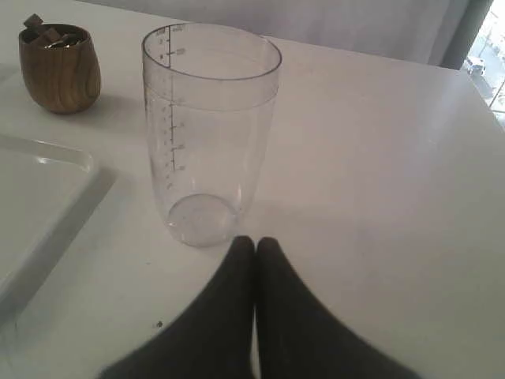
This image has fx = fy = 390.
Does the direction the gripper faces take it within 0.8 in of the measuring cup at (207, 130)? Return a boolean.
False

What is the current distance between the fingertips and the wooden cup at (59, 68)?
14 in.

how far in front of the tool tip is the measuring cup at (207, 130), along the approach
5 in.

